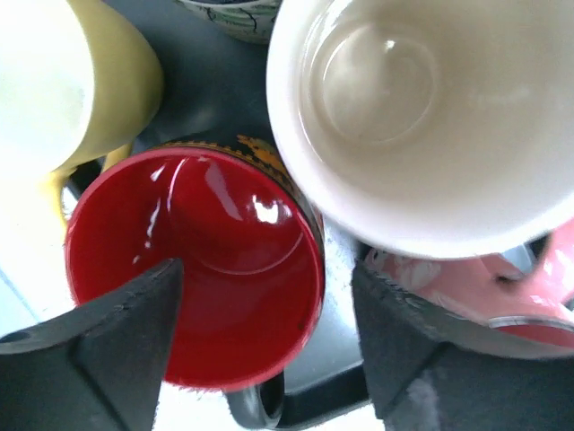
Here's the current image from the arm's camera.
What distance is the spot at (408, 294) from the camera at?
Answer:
10.7 cm.
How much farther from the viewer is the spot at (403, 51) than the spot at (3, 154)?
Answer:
6.0 cm.
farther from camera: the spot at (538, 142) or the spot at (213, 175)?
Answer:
The spot at (213, 175).
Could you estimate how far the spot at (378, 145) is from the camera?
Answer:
22.4 cm.
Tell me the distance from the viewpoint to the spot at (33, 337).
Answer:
7.1 cm.
